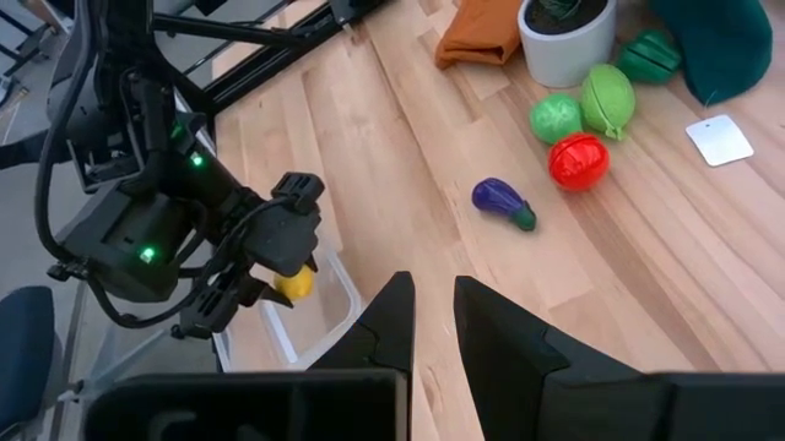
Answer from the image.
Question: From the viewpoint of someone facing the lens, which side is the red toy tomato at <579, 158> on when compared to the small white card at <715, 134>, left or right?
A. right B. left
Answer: A.

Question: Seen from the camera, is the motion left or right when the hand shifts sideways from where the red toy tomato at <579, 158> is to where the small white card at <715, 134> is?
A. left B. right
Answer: B.

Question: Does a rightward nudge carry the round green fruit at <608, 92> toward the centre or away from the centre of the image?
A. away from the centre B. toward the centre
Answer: A.

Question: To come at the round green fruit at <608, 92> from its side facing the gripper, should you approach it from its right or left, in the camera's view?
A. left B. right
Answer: A.

